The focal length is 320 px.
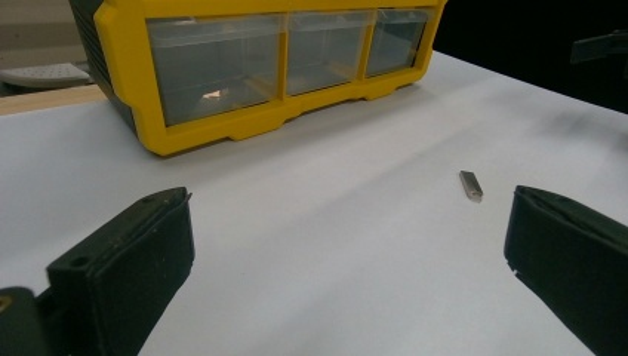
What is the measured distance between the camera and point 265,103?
1.040ft

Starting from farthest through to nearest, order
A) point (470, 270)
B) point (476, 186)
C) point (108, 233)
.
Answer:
1. point (476, 186)
2. point (470, 270)
3. point (108, 233)

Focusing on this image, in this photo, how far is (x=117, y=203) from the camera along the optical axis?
0.733ft

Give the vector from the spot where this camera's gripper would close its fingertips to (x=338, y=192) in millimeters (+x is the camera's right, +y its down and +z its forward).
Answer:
(10, 4, 146)

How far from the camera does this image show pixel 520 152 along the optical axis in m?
0.349

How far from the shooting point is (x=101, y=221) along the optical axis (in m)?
0.209

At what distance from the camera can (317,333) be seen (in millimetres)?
166

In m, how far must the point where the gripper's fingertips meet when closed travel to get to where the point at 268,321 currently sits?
0.093

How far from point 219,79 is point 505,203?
10.46 inches

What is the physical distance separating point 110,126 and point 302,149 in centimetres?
18.2

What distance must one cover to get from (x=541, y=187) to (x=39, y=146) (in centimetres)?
44.3

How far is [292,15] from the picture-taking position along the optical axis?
0.913 feet

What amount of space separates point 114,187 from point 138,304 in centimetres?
20.3

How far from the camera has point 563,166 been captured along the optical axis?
33.3 centimetres

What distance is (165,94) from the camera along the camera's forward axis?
249 millimetres

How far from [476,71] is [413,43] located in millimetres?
198

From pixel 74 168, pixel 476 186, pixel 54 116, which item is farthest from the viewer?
pixel 54 116

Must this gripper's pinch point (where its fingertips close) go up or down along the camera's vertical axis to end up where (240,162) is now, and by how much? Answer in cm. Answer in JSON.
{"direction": "up", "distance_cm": 2.1}

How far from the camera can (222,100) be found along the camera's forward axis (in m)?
0.286

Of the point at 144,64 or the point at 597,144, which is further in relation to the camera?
the point at 597,144

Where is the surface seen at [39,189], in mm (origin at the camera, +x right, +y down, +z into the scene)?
(-196, 8, 227)

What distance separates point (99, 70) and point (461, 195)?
0.334 meters

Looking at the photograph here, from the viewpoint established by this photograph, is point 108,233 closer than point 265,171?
Yes

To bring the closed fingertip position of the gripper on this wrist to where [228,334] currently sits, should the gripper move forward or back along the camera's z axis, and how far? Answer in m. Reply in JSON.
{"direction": "forward", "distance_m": 0.047}

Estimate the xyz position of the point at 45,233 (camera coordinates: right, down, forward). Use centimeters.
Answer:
(-16.6, 3.4, 19.7)

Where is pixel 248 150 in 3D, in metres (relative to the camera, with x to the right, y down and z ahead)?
(-0.060, -0.025, 0.293)

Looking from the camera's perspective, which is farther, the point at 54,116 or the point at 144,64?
the point at 54,116
